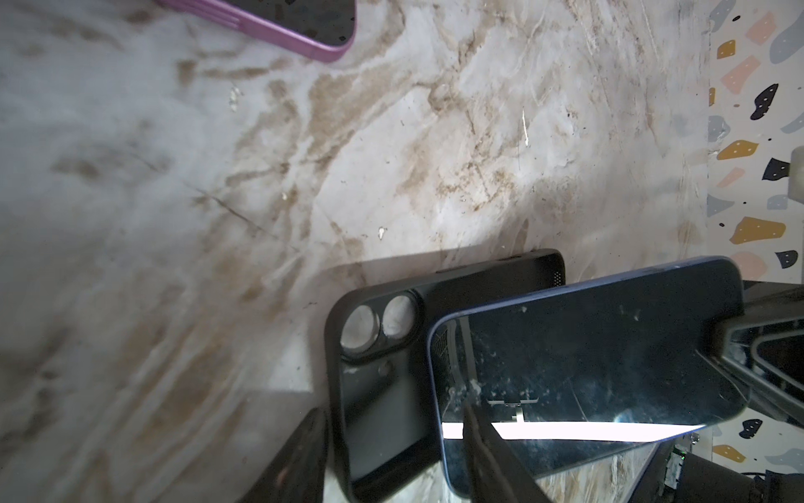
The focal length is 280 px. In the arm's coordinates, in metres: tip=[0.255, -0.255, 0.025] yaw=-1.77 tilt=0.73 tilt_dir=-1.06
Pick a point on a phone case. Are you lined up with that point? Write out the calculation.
Phone case: pixel (378, 392)
Going straight down, the gripper lands at: (371, 409)
Error right in the picture ≈ 0.003 m
Error up in the picture ≈ 0.005 m
Picture right, in the arm's axes = (cos(yaw), sin(yaw)) = (cos(-1.77), sin(-1.77)) = (-0.198, -0.980)
Picture up, in the arm's axes = (-sin(yaw), cos(yaw)) = (0.980, -0.198)
Move = error right · picture right + error up · picture up = 0.003 · (-0.198, -0.980) + 0.005 · (0.980, -0.198) = (0.004, -0.004) m
New position = tip + move = (0.255, -0.255) + (0.004, -0.004) = (0.259, -0.259) m
Length of the move = √(0.004² + (-0.004)²) = 0.006 m
Lined up (within 0.02 m)? 0.006 < 0.02, so yes
